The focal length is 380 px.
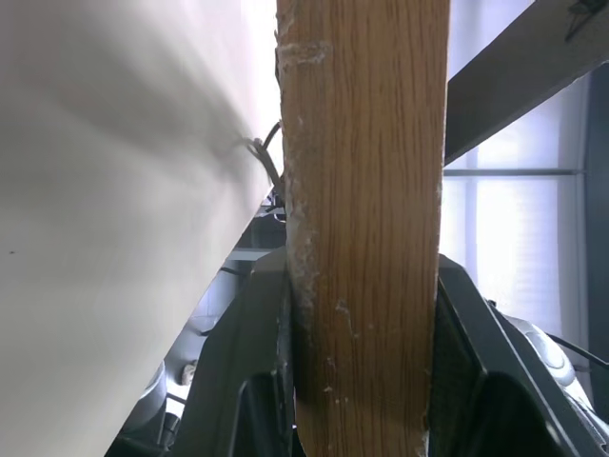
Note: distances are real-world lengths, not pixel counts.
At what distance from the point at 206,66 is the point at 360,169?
7.74 inches

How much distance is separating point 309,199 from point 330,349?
0.090 ft

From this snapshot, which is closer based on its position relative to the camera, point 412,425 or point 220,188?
point 412,425

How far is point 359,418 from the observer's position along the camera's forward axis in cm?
7.1

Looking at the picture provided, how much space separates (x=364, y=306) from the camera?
66 millimetres

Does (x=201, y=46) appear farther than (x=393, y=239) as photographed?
Yes

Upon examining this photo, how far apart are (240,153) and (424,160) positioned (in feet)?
0.818

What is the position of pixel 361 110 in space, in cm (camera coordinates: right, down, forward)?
(0.9, -2.0, 6.2)

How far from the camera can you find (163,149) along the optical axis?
0.605 feet

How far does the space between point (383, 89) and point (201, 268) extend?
0.197 metres

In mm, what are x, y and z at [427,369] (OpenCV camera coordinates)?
(22, 25, 67)

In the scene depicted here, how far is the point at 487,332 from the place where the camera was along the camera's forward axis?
2.31 inches

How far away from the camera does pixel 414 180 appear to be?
0.062 m

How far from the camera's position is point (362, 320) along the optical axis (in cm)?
6.7

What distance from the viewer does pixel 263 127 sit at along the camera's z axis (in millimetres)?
354

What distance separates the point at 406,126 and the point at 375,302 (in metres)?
0.030

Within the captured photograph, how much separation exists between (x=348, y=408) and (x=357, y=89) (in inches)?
2.27

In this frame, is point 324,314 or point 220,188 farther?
point 220,188

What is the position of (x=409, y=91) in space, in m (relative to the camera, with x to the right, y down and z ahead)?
(0.017, -0.023, 0.061)

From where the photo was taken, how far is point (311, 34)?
61 mm

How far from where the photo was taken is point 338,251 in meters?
0.065
